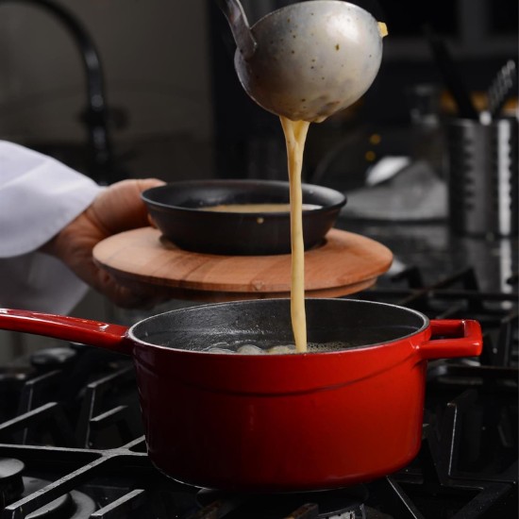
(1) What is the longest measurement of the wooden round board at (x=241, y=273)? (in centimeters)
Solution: My estimate is 22.3 centimeters.
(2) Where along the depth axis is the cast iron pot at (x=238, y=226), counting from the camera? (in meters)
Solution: I'd estimate 1.213 meters.
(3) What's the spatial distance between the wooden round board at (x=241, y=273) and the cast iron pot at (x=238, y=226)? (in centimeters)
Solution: roughly 4.6 centimeters
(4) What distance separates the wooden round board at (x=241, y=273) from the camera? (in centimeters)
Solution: Roughly 118.3 centimeters.
